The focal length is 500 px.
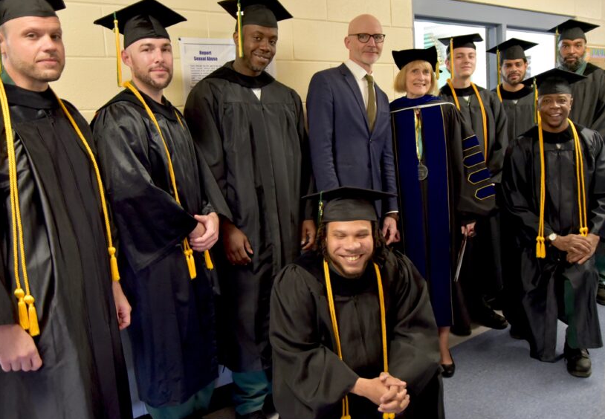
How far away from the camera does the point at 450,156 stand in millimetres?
2678

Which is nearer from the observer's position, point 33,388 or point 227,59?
point 33,388

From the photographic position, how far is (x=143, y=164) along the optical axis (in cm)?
182

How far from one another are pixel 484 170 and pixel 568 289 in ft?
2.55

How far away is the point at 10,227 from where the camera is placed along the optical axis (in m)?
1.36

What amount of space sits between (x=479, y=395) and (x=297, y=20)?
2.19 m

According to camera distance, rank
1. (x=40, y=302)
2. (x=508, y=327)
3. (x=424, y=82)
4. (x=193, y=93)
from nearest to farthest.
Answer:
(x=40, y=302), (x=193, y=93), (x=424, y=82), (x=508, y=327)

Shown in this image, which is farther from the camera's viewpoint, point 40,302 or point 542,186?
point 542,186

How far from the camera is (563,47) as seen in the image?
373cm

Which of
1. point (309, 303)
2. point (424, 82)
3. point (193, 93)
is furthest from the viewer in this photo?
point (424, 82)

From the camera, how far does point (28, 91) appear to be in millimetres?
1475

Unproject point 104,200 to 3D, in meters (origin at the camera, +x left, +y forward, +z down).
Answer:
(0.65, 1.65, -0.03)

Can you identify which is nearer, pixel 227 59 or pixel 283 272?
pixel 283 272

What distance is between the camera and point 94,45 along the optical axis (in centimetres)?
218

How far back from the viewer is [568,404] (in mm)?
2357

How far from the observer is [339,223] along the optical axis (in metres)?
1.86

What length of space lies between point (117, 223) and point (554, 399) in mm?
2142

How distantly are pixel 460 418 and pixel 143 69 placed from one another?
2020mm

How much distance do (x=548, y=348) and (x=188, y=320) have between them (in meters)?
1.98

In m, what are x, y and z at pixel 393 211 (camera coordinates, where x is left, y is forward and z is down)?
(-0.47, 2.61, 0.01)

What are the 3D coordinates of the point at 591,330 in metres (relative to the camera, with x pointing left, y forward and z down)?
(-1.52, 2.67, 0.64)

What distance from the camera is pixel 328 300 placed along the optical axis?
1.89 m

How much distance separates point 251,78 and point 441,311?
1.55 meters
